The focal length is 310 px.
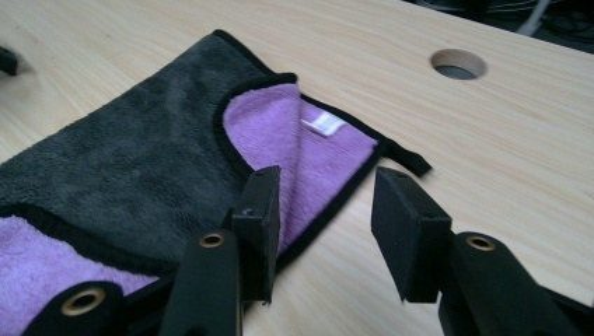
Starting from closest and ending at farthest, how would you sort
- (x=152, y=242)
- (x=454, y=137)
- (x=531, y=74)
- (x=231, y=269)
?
1. (x=231, y=269)
2. (x=152, y=242)
3. (x=454, y=137)
4. (x=531, y=74)

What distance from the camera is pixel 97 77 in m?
0.291

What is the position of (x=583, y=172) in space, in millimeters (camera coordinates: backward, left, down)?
(-200, -190, 3)

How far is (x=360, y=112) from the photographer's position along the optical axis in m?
0.244

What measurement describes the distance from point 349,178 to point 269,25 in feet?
0.734

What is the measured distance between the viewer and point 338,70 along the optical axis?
281 millimetres

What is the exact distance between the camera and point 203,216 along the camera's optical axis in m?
0.182

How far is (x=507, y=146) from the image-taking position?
0.712ft

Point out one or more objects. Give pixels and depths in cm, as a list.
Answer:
- white label [322, 125]: 22.8 cm

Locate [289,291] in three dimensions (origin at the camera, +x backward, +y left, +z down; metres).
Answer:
(-0.163, 0.004, 0.067)

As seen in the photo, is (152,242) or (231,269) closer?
(231,269)

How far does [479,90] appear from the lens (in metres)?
0.256

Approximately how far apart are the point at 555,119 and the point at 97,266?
32.6 cm

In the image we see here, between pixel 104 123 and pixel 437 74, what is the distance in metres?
0.278

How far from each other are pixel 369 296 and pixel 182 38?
311 millimetres

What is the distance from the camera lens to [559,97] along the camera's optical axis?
0.806 feet

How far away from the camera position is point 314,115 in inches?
9.32

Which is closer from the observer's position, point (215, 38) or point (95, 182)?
point (95, 182)
